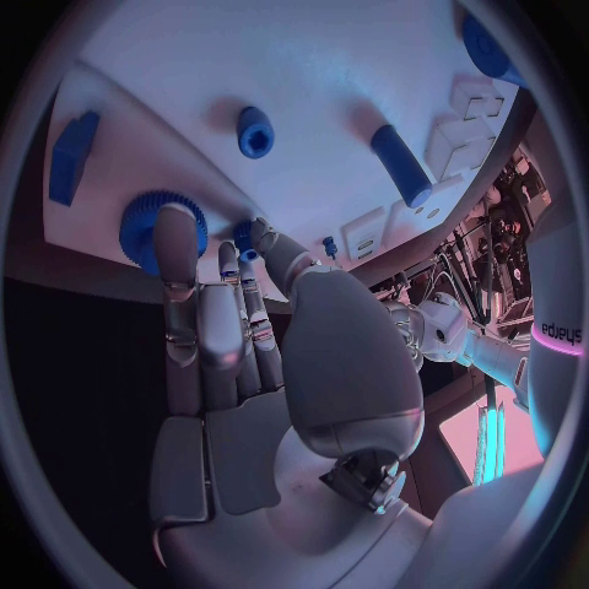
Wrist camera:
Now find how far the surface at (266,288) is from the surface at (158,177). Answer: around 200 mm
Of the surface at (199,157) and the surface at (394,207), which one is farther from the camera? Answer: the surface at (394,207)
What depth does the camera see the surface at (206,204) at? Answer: around 92 mm
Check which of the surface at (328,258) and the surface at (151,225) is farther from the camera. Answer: the surface at (328,258)
